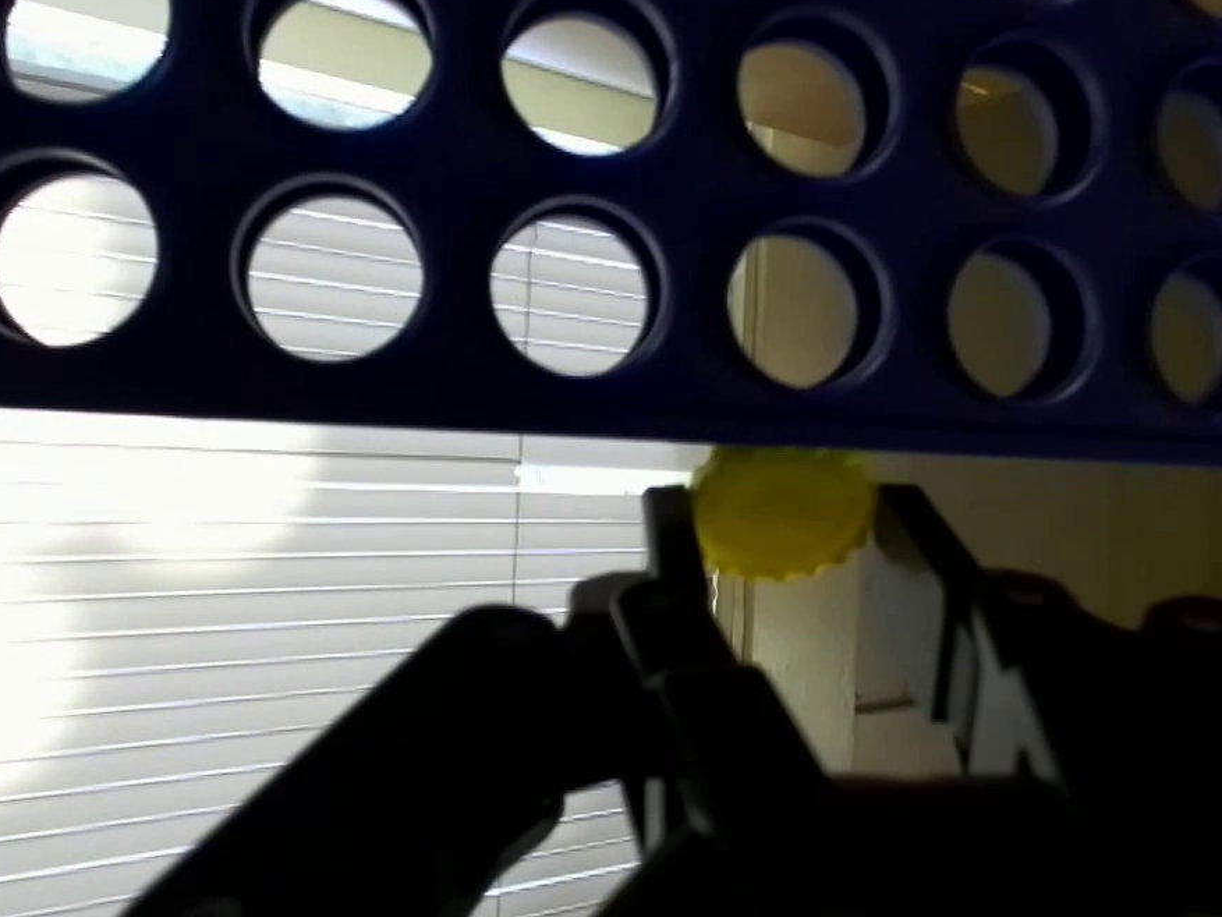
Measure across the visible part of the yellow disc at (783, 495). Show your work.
Real span ~ 2.2 cm
Edges: (783, 448), (783, 581)
Apparent span = 581 - 448 = 133 px
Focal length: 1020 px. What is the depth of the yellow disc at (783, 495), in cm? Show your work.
Distance = focal length * real span / apparent span = 1020 * 2.2 / 133 = 16.9 cm
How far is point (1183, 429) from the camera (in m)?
0.170
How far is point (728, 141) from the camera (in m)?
0.157
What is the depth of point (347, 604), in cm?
64.0
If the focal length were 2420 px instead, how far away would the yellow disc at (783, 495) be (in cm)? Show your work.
Distance = focal length * real span / apparent span = 2420 * 2.2 / 133 = 40.0 cm
